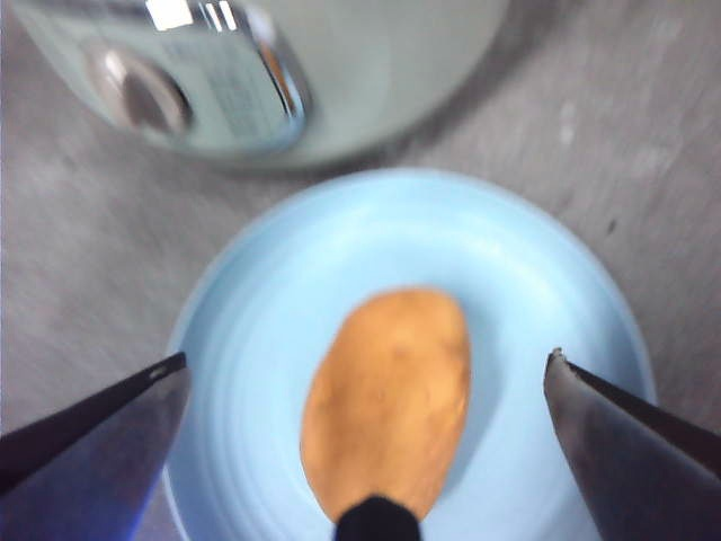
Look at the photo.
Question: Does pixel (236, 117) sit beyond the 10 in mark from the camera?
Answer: no

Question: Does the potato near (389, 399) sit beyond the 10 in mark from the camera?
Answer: no

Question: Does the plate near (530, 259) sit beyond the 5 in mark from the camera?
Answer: yes

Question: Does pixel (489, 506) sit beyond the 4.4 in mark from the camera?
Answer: yes

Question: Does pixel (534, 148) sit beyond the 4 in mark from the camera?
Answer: yes

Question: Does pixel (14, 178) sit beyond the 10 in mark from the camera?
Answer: yes

